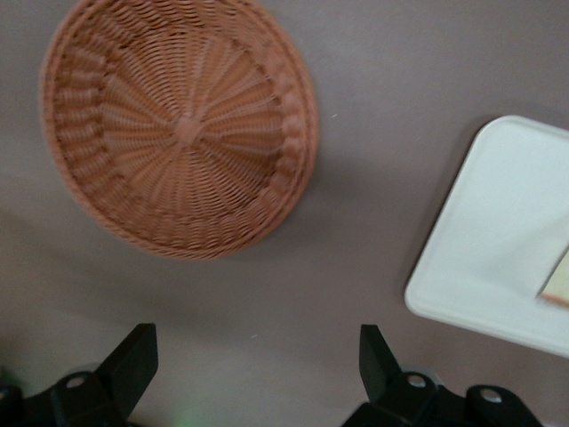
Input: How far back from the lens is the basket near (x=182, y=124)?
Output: Looks like 39.6 centimetres.
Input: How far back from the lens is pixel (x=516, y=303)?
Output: Looks like 44.3 centimetres.
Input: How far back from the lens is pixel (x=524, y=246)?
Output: Looks like 41.9 centimetres.
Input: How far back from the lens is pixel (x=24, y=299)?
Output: Looks like 50.2 centimetres.
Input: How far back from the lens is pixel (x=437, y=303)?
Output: Looks like 45.1 centimetres.
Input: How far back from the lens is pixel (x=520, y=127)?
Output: Looks like 37.5 centimetres.
